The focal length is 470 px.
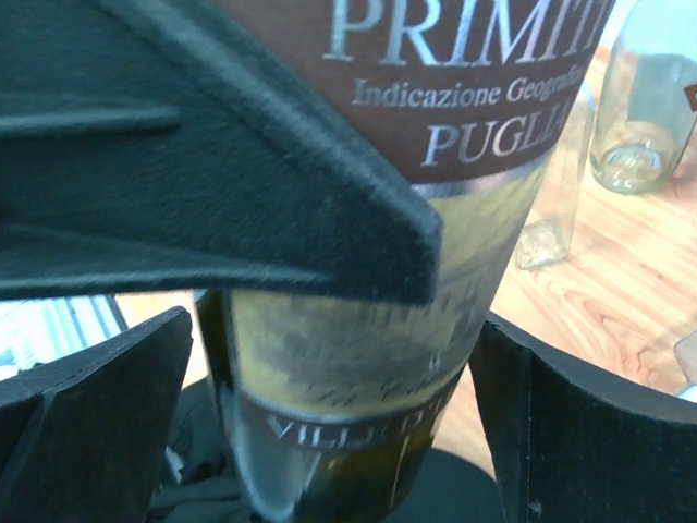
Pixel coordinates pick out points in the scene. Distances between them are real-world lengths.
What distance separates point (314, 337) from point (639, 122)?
461mm

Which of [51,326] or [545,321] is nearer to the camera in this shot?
[545,321]

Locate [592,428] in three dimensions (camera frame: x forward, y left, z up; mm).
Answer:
(74, -39, -26)

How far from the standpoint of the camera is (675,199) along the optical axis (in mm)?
467

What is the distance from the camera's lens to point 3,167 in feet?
0.20

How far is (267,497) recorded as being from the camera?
118 millimetres

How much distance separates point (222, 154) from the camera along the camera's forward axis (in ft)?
0.17

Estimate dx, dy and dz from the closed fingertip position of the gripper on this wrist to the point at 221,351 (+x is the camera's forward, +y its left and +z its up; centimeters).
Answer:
(-5.4, 1.9, 0.0)

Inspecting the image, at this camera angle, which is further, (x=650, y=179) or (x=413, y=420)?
(x=650, y=179)

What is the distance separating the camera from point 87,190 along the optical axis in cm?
6.1

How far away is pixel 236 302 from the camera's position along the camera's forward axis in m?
0.08

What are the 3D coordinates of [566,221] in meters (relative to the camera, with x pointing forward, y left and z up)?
(0.482, -0.225, 0.041)

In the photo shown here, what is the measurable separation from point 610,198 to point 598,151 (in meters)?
0.05

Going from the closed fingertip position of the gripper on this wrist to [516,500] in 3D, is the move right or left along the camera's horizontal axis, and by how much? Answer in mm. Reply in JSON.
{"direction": "right", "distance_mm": 45}

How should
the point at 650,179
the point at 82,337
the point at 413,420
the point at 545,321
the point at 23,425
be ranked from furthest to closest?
1. the point at 82,337
2. the point at 650,179
3. the point at 545,321
4. the point at 413,420
5. the point at 23,425

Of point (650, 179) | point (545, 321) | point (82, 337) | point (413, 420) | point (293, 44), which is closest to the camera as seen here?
point (293, 44)

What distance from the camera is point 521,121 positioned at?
0.06 metres

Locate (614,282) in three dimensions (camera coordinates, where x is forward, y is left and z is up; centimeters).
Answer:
(43.7, -24.9, -2.0)

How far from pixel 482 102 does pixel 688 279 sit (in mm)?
469

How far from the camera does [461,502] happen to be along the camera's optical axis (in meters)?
0.34

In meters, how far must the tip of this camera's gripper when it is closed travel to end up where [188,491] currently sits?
0.32

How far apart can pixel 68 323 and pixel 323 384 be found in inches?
24.78

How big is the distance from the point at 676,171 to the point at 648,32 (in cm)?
17.7

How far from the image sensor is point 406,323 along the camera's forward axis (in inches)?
3.01

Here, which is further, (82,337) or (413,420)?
(82,337)

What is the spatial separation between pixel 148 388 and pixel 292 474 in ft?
0.14

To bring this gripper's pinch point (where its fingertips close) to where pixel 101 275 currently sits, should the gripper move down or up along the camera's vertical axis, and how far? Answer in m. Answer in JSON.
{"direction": "up", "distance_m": 0.017}
